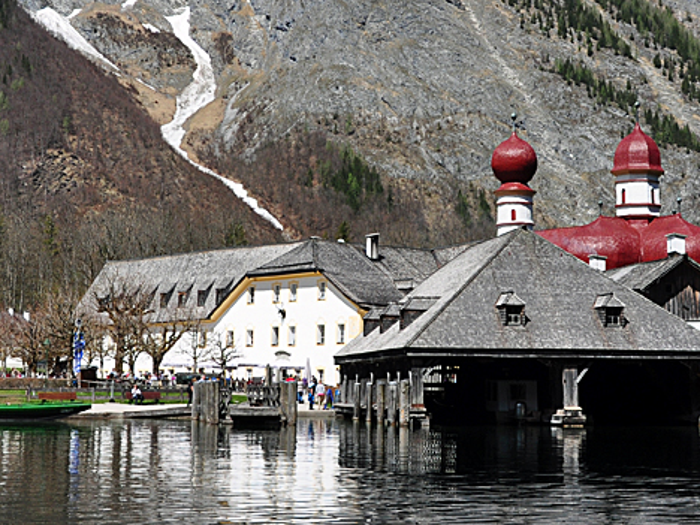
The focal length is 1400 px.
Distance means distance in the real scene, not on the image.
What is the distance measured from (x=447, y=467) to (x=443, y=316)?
64.5ft

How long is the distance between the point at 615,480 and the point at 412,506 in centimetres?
925

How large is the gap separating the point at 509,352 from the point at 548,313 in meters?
4.12

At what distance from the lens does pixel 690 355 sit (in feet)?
219

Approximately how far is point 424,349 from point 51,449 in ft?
58.2

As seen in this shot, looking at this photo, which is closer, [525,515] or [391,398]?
[525,515]

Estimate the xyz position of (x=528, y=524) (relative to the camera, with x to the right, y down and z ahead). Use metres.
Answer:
(3.86, 5.63, 30.46)

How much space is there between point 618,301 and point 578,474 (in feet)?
85.1

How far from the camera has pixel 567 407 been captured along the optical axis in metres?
66.4

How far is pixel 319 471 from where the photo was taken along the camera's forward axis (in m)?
44.5

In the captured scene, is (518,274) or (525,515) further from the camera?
(518,274)

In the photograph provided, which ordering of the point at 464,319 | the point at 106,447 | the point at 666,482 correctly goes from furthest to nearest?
the point at 464,319 > the point at 106,447 > the point at 666,482

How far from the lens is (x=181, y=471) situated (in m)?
43.5

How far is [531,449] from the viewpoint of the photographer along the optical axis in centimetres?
5477

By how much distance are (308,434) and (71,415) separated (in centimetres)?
1380

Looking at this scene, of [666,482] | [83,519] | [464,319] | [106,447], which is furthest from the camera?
[464,319]

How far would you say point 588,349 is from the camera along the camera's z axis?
65.2 meters

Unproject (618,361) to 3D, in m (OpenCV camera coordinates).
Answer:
(12.81, 4.71, 66.86)

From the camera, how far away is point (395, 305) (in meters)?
77.0

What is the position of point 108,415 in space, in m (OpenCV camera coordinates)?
(-12.99, 8.20, 76.29)

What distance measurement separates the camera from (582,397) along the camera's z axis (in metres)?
79.3

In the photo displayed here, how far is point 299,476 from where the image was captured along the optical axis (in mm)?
42836

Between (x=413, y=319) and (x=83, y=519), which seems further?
(x=413, y=319)
